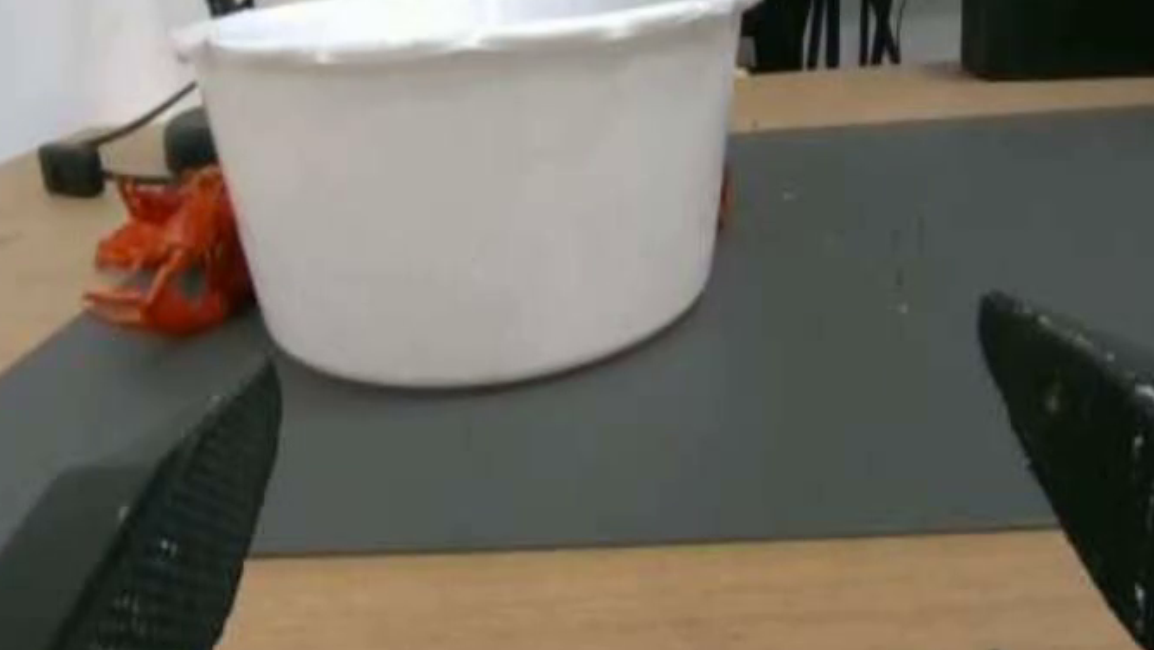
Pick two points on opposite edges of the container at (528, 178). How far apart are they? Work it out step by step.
Physical size ~ 17.2 cm
Opposite edges: (235, 208), (722, 159)
Size in the image = sqrt((722 - 235)**2 + (208 - 159)**2) = 489 px
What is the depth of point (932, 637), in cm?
17.6
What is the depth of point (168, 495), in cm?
9.0
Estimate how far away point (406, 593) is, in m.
0.202
